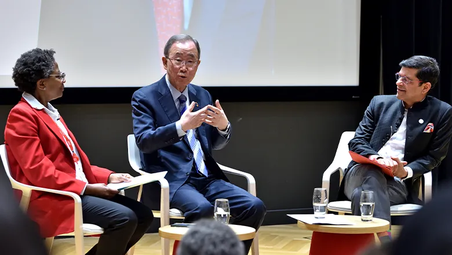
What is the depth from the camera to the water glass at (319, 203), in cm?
561.3
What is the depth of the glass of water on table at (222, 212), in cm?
512.1
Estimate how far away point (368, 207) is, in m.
5.61
